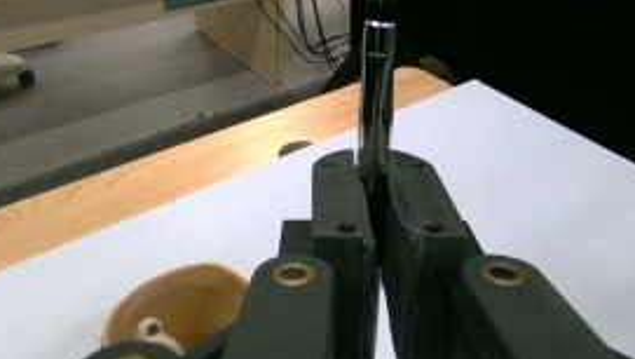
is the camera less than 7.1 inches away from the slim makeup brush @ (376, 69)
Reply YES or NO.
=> YES
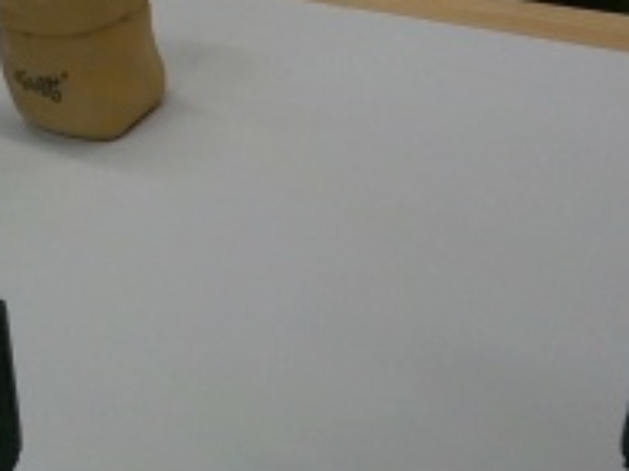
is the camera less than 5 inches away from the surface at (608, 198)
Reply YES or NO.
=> NO
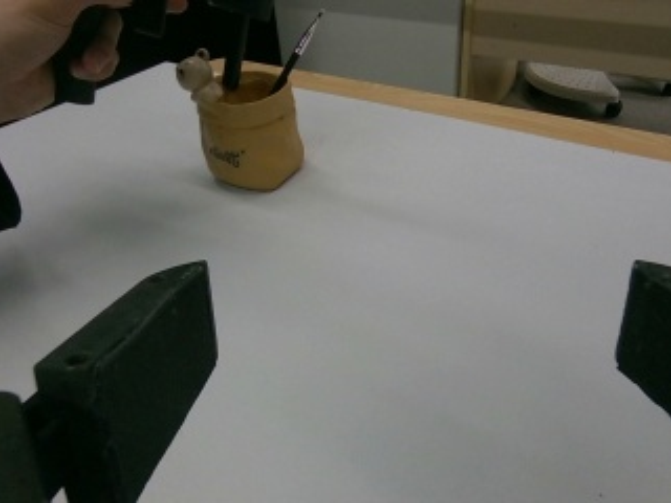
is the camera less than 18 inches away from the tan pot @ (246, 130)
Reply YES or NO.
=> YES
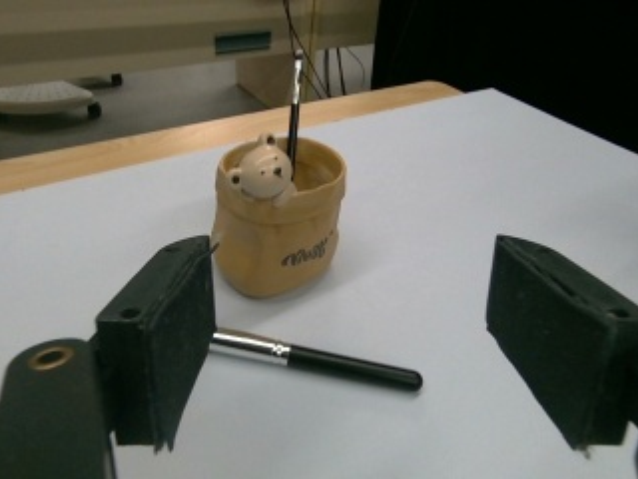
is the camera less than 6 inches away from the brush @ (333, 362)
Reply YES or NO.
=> NO
